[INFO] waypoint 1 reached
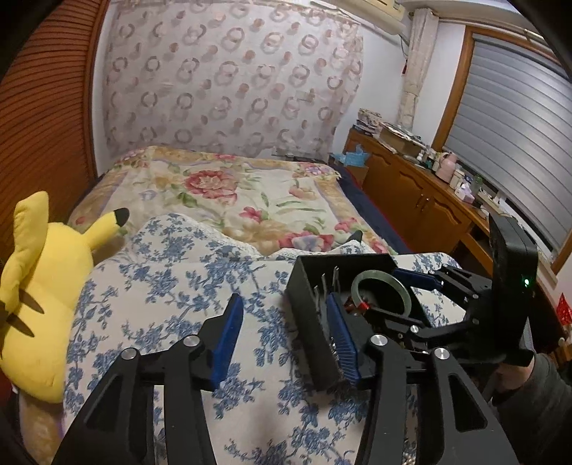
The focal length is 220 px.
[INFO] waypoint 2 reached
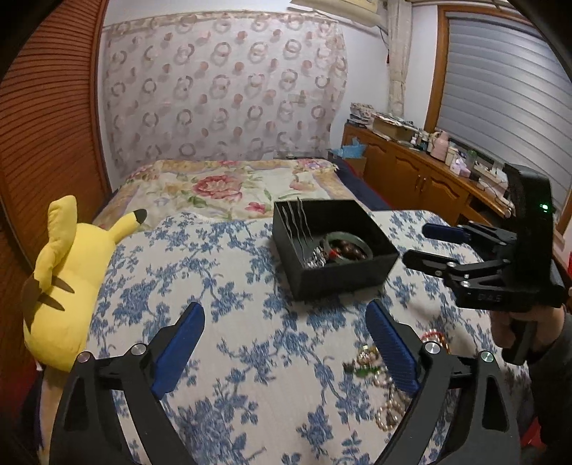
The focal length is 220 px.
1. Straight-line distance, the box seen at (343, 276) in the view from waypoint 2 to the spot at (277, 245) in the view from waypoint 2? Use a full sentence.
A string stretched from the box seen at (343, 276) in the view from waypoint 2 to the spot at (277, 245) in the view from waypoint 2 would measure 0.11 metres.
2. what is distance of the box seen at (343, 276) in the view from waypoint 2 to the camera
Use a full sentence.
Measured from the camera, the box seen at (343, 276) in the view from waypoint 2 is 0.23 metres away.
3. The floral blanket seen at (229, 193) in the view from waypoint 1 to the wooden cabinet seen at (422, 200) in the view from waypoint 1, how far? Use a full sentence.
The 3D distance between the floral blanket seen at (229, 193) in the view from waypoint 1 and the wooden cabinet seen at (422, 200) in the view from waypoint 1 comes to 1.28 metres.
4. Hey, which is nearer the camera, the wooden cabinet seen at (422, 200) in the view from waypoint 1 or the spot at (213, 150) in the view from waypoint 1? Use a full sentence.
Of the wooden cabinet seen at (422, 200) in the view from waypoint 1 and the spot at (213, 150) in the view from waypoint 1, the camera is closer to the wooden cabinet seen at (422, 200) in the view from waypoint 1.
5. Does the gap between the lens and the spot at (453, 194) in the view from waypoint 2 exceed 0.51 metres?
Yes.
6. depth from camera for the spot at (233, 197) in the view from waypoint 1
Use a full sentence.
Along the camera's viewing axis, the spot at (233, 197) in the view from waypoint 1 is 0.90 metres out.
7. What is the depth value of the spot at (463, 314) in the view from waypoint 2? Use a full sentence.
The distance between the lens and the spot at (463, 314) in the view from waypoint 2 is 0.24 metres.
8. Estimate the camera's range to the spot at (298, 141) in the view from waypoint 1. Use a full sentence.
The camera is separated from the spot at (298, 141) in the view from waypoint 1 by 1.96 metres.
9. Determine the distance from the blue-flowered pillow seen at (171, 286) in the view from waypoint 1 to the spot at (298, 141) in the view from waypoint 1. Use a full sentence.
The spot at (298, 141) in the view from waypoint 1 lies at a distance from the blue-flowered pillow seen at (171, 286) in the view from waypoint 1 of about 2.03 metres.
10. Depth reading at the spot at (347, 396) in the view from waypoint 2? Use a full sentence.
Measured from the camera, the spot at (347, 396) in the view from waypoint 2 is 0.16 metres away.
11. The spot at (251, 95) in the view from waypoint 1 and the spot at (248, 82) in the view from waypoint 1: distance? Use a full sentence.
The spot at (248, 82) in the view from waypoint 1 lies at a distance from the spot at (251, 95) in the view from waypoint 1 of about 0.12 metres.
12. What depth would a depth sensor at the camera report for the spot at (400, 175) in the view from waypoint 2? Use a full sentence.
The camera is separated from the spot at (400, 175) in the view from waypoint 2 by 1.52 metres.
